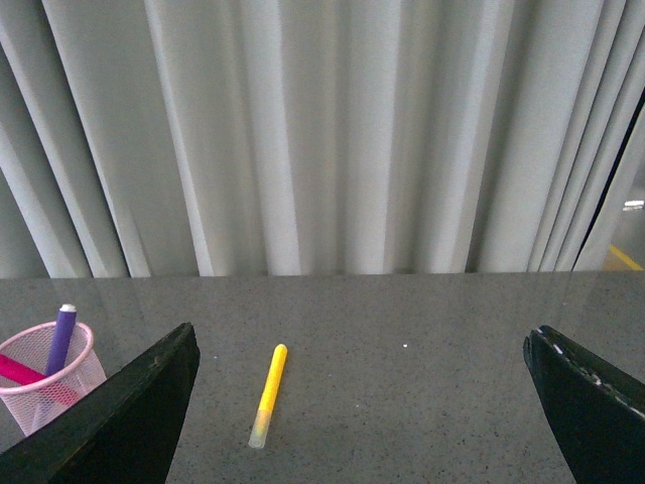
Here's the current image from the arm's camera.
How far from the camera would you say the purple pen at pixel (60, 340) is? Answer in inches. Maybe 15.6 inches.
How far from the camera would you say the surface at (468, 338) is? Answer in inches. Maybe 20.6 inches.
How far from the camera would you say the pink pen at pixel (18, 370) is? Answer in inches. Maybe 14.2 inches.
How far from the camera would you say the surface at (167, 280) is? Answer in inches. Maybe 26.0 inches.
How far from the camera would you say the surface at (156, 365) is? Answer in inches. Maybe 3.2 inches.
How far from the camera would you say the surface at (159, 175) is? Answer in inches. Maybe 25.0 inches.
